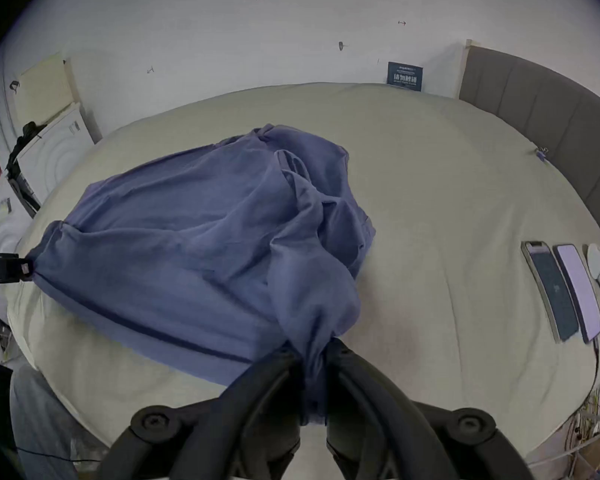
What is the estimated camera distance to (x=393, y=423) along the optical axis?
4.1 cm

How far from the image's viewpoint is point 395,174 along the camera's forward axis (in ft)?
0.85

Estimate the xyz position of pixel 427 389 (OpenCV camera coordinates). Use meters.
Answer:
(0.093, 0.111, 0.111)

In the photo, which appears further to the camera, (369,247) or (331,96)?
(331,96)

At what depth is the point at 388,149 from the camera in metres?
0.30

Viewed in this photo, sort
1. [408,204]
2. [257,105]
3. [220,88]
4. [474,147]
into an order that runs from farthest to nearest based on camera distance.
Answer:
[220,88] > [257,105] > [474,147] > [408,204]

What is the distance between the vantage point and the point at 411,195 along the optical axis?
0.23 metres

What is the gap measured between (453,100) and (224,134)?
897 mm

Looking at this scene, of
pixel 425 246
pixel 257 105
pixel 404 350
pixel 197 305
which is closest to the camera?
pixel 404 350

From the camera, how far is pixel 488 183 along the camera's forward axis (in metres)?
0.24

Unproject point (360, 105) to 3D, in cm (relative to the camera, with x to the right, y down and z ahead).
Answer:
(15.3, -35.8, 47.3)

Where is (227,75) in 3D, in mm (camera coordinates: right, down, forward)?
(-368, -793, 795)

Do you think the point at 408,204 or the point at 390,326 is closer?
the point at 390,326

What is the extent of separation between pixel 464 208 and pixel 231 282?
0.28 metres

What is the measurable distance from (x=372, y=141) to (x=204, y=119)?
497 millimetres

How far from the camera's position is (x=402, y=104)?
489 millimetres

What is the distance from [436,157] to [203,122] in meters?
0.58

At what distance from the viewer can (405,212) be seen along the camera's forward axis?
217 mm

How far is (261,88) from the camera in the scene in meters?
0.79

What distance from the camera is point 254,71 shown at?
2.563ft

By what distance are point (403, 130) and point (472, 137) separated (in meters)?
0.18

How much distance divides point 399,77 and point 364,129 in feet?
2.50

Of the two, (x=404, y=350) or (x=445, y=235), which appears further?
(x=445, y=235)
